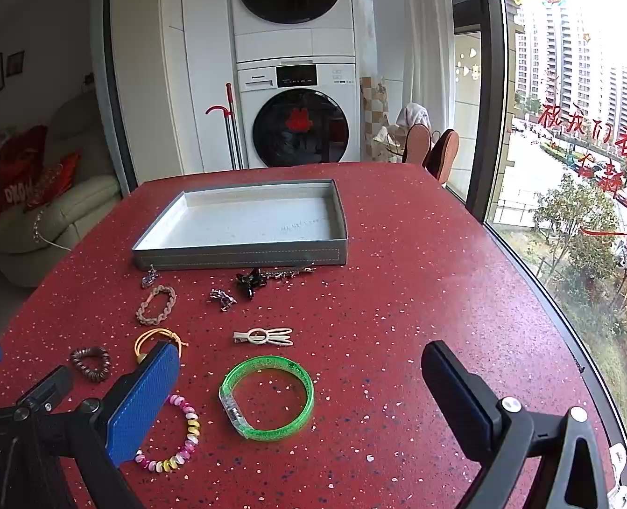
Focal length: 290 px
Query: Could you estimate how far the point at column 316, row 469 is from the camera? Answer in centimetres.
Result: Roughly 16.0 cm
Query: Could you estimate how far the point at column 318, row 232 is from the camera? Answer in centimetres.
Result: Roughly 41.2 cm
Query: Could you estimate how far the point at column 484, row 399 is from the camera? Answer in centimetres.
Result: Roughly 6.5 cm
Query: Could you estimate how far the point at column 160, row 429 is from the camera? Answer in centimetres.
Result: Roughly 17.8 cm
Query: Could you estimate how far the point at column 380, row 36 is from the camera? Answer in centimetres.
Result: Roughly 117.9 cm
Query: Could you estimate how far the point at column 250, row 56 is from the camera? Answer in centimetres.
Result: Roughly 114.3 cm
